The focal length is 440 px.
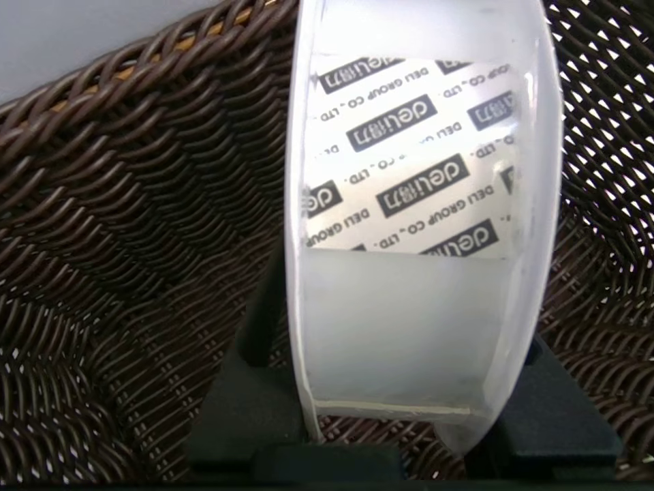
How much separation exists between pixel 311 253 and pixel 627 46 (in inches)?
7.06

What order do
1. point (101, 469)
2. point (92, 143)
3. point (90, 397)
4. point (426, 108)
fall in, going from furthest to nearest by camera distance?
point (90, 397)
point (101, 469)
point (92, 143)
point (426, 108)

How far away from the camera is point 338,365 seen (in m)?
0.074

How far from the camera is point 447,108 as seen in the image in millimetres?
69

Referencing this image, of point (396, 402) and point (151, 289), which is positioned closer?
point (396, 402)

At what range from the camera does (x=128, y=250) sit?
7.17 inches

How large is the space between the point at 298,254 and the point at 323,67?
30 millimetres

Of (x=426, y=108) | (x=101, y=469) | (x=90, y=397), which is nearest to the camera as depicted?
(x=426, y=108)

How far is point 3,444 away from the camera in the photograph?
0.140 metres

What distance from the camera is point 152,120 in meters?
0.143

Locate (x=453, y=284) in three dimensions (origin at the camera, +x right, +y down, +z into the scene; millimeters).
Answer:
(20, 6, 69)

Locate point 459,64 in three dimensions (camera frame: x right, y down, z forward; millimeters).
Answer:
(21, -29, 70)

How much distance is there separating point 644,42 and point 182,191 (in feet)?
0.621

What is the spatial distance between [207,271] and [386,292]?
0.159 metres

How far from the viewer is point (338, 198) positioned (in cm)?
6.9

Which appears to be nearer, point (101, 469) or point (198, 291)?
point (101, 469)

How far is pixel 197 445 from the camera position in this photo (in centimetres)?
7.1

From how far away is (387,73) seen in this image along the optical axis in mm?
70

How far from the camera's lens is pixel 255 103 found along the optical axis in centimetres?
16.2

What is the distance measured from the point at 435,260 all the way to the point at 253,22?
0.109m

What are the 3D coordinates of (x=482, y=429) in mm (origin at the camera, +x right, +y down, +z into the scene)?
(27, 32, 76)

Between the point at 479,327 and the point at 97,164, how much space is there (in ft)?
0.422
